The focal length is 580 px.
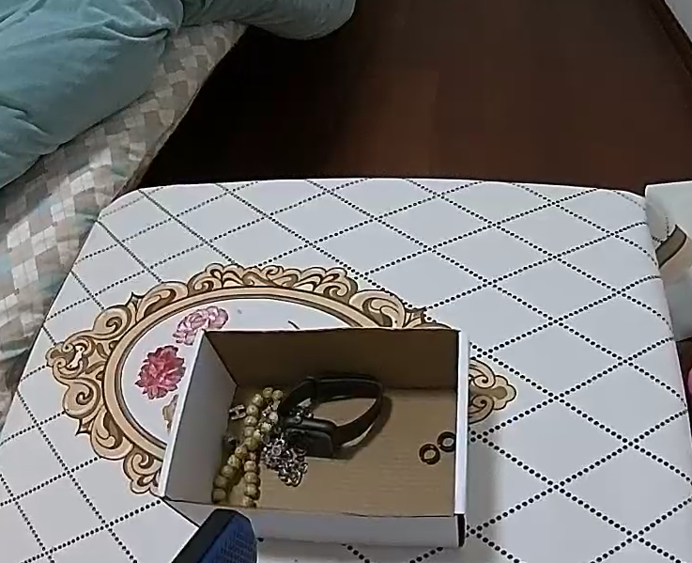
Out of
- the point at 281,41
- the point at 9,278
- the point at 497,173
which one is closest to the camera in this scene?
the point at 9,278

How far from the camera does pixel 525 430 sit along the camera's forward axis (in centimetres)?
37.6

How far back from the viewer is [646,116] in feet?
4.301

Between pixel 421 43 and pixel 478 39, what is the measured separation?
0.175 m

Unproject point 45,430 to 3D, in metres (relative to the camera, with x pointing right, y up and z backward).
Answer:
(-0.270, -0.116, -0.447)

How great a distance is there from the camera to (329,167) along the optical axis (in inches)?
51.77

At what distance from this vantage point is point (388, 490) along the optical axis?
36.6 centimetres

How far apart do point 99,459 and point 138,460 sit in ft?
0.130

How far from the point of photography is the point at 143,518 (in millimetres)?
383

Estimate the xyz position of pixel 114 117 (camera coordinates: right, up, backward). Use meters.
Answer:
(-0.324, 0.223, -0.724)

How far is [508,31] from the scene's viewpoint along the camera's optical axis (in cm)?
165.7

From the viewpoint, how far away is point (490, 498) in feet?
1.148

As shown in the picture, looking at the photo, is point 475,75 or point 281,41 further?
point 281,41

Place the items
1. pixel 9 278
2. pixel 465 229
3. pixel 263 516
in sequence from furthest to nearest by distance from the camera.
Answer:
pixel 9 278 > pixel 465 229 > pixel 263 516

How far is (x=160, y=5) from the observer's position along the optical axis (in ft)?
2.376

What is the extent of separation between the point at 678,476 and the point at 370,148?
1.116m

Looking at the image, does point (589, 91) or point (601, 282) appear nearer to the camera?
point (601, 282)

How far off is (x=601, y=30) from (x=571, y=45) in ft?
0.574

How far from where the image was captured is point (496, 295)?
1.492ft

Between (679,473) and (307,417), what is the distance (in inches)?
10.10

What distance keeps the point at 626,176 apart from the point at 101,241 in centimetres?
107.5

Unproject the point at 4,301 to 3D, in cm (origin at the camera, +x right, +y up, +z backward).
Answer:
(-36.6, -0.8, -53.5)

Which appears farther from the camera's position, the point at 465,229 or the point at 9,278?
the point at 9,278
